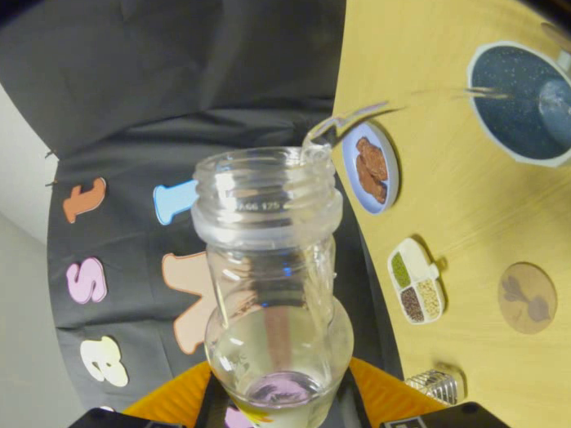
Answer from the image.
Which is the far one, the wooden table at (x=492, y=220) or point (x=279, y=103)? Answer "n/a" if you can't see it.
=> Point (x=279, y=103), I'd say.
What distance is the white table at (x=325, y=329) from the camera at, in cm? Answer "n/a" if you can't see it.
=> n/a
